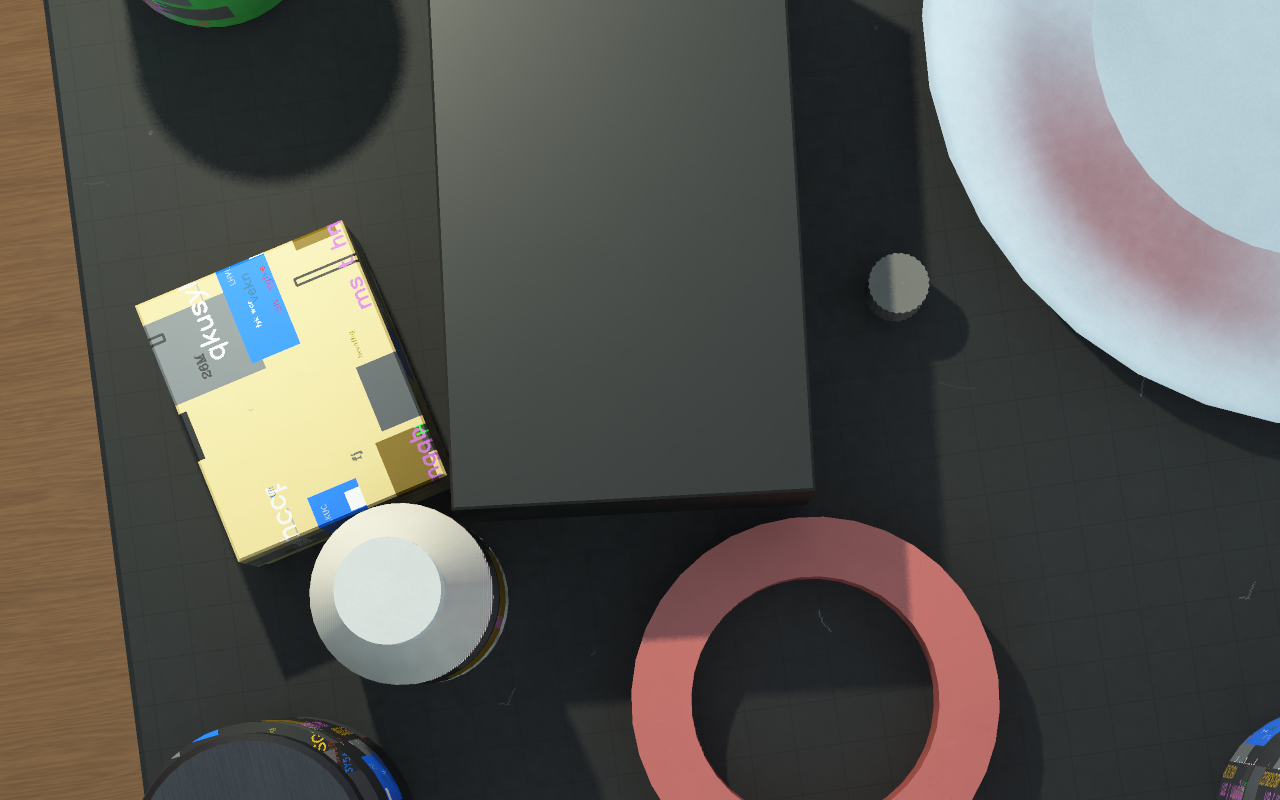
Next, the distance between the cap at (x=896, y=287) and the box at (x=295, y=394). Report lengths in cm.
18.8 cm
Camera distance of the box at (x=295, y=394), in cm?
93.7 cm
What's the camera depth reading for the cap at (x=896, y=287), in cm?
96.2 cm
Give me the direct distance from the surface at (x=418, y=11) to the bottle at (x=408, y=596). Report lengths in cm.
22.4 cm
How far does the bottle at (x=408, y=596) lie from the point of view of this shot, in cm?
86.2 cm
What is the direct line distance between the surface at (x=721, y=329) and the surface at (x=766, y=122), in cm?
6.3 cm
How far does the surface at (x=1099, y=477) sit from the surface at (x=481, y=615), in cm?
21.2 cm
